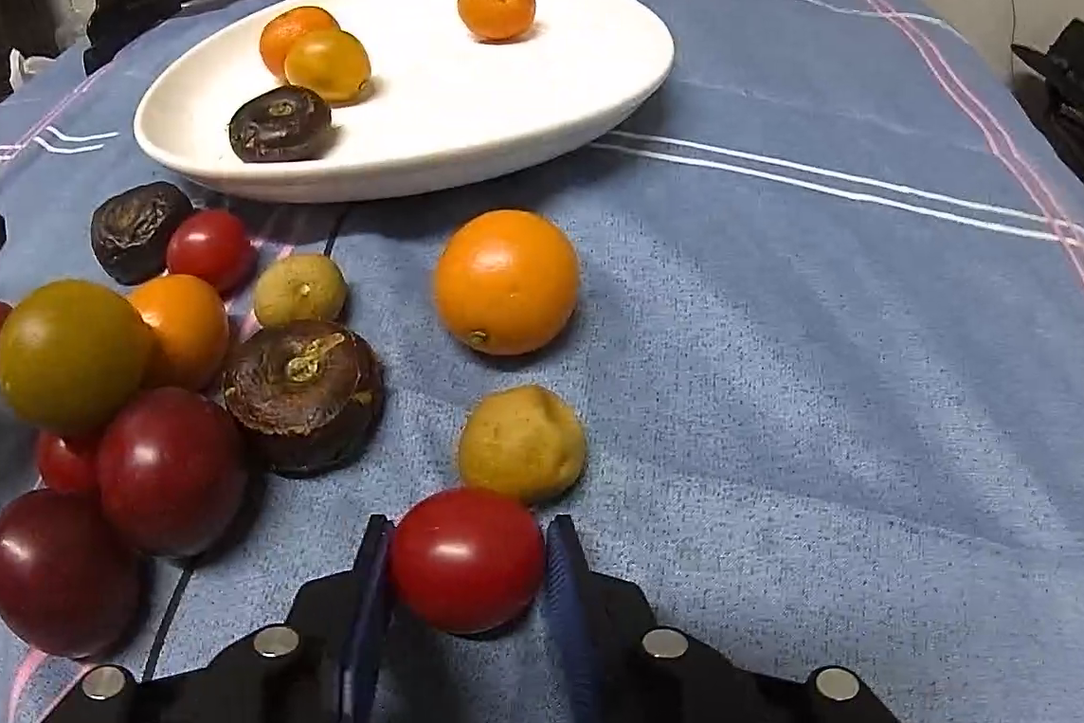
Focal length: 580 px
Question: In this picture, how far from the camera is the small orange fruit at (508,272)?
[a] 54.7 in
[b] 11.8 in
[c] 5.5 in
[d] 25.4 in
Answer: c

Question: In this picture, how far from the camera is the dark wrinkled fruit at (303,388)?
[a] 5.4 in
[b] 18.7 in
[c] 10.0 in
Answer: a

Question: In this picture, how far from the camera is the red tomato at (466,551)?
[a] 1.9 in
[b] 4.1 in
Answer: b

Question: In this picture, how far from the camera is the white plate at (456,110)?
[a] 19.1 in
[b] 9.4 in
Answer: b

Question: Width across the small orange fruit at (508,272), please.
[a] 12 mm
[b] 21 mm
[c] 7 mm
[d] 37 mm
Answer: d

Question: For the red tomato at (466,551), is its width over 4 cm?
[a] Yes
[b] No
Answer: b

